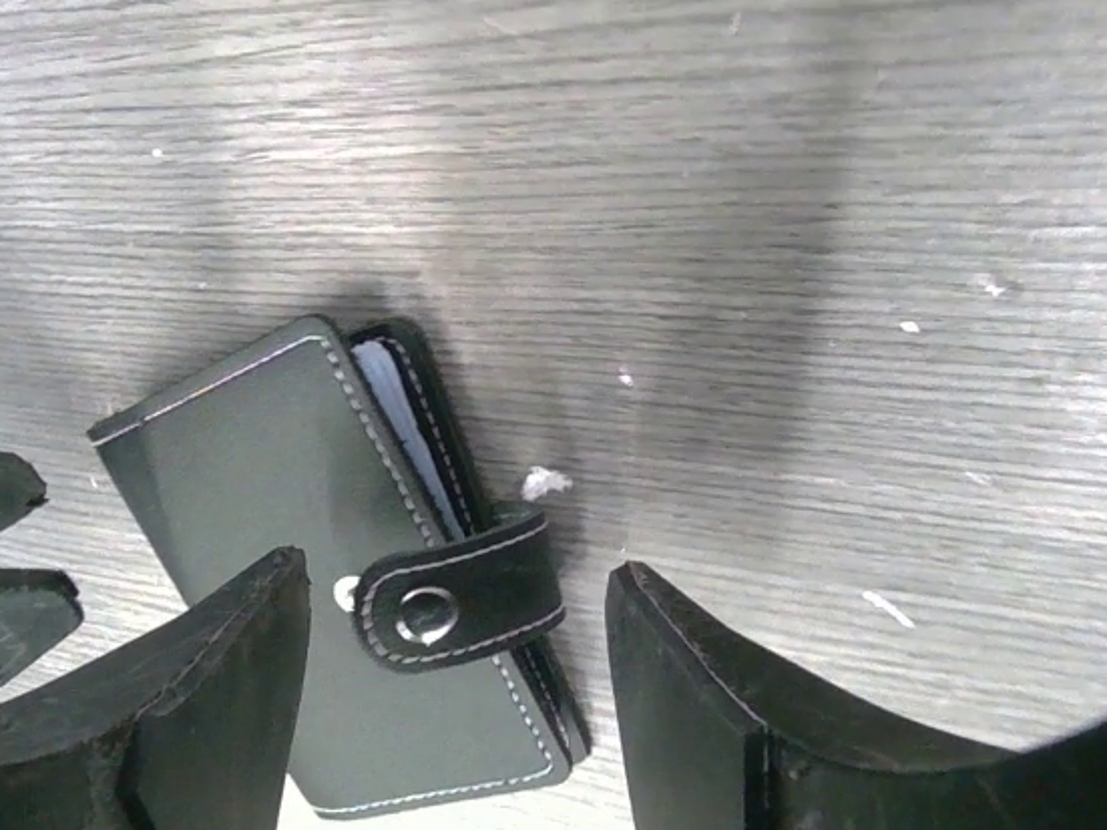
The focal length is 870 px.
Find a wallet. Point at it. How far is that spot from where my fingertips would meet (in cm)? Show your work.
Where the fingertips would meet: pixel (455, 580), depth ~ 14.9 cm
Wallet: pixel (294, 449), depth ~ 16.1 cm
Forward = object depth - fingertip depth = 16.1 - 14.9 = 1.2 cm
Right of the fingertips ~ -3.0 cm
Down from the fingertips ~ -2.3 cm
Distance = sqrt(forward**2 + right**2 + down**2) = sqrt(1.2**2 + (-3.0)**2 + (-2.3)**2) = 4.0 cm
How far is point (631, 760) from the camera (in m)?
0.128
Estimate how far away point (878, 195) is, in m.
0.125
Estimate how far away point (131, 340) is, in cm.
18.9
